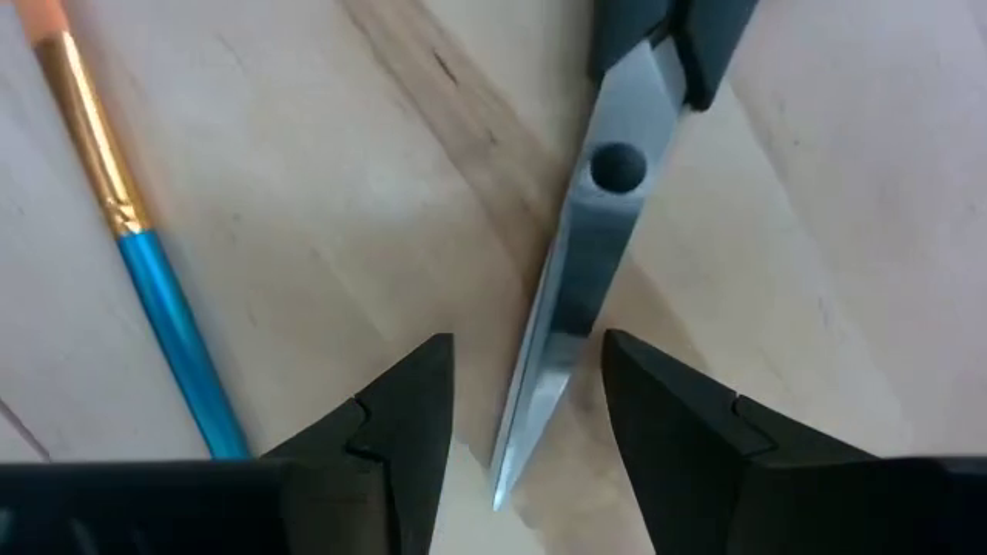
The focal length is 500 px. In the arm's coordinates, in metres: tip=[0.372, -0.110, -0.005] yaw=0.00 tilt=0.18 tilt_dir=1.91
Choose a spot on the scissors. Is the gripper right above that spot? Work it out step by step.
Scissors: at (579, 295)
Where the gripper would land: (540, 358)
Gap right in the picture: about 0.008 m
Gap up in the picture: about 0.015 m
Picture right, in the arm's axes = (cos(yaw), sin(yaw)) = (cos(0.00), sin(0.00)) = (1.000, 0.000)
Picture up, in the arm's axes = (-sin(yaw), cos(yaw)) = (0.000, 1.000)
Move = gap right * picture right + gap up * picture up = 0.008 * (1.000, 0.000) + 0.015 * (0.000, 1.000) = (0.008, 0.015) m
Target = tip + move = (0.372, -0.110) + (0.008, 0.015) = (0.380, -0.095) m
Distance to move = sqrt(0.008^2 + 0.015^2) = 0.017 m
Lined up (within 0.02 m)? 0.017 < 0.02, so yes
